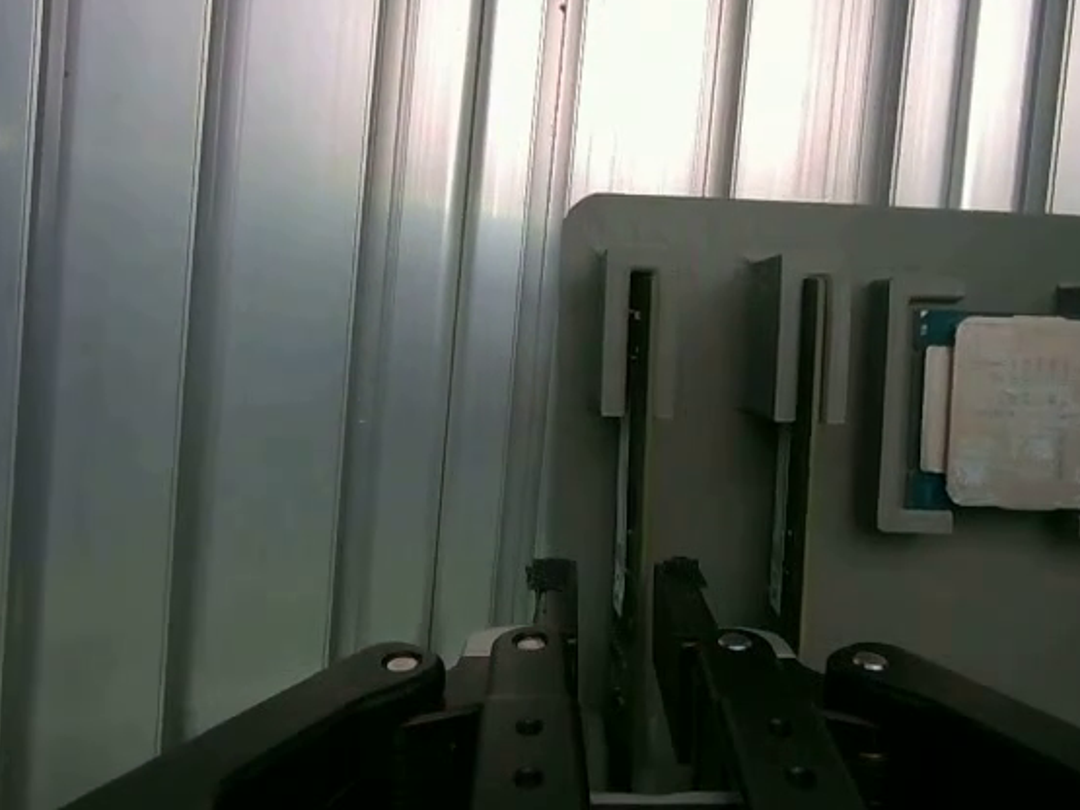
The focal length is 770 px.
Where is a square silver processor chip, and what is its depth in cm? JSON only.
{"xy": [1038, 419], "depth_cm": 17.1}
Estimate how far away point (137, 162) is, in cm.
18.3
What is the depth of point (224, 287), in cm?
18.4
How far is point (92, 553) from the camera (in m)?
0.184
